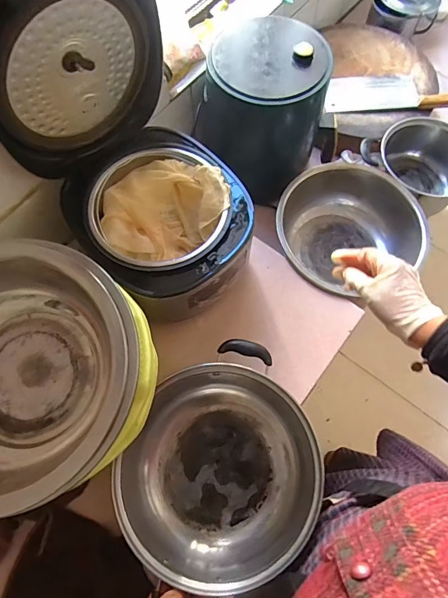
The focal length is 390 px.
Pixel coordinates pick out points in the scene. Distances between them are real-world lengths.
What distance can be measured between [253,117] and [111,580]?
73.5 centimetres

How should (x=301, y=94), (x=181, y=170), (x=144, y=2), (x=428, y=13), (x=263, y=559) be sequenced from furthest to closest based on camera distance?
(x=428, y=13) > (x=301, y=94) > (x=181, y=170) > (x=263, y=559) > (x=144, y=2)

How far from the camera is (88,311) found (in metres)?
0.490

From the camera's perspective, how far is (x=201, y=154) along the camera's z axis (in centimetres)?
59.4

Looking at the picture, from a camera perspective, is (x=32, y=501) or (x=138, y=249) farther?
(x=138, y=249)

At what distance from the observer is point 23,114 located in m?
0.447

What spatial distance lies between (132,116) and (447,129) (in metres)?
0.672

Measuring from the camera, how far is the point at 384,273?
477mm

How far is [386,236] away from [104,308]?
2.006 ft

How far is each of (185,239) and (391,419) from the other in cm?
101.7

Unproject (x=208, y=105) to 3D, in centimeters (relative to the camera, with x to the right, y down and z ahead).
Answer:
(-2.9, -35.7, 71.6)

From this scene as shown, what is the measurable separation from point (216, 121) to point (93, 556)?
729 mm

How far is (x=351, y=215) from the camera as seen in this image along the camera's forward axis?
32.40 inches

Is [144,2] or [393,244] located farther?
[393,244]

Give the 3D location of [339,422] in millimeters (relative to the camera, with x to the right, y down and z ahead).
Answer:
(381, 405, 1278)

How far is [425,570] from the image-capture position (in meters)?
0.224

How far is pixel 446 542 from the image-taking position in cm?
22.4

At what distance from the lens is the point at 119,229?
1.820ft

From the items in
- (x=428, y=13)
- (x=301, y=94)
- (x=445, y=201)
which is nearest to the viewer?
(x=301, y=94)

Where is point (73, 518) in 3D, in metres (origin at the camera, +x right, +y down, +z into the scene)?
(-0.210, 0.307, 0.542)

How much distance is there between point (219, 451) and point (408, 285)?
35.4 cm

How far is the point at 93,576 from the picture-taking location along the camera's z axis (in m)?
0.521

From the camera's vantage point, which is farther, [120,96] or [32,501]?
[120,96]
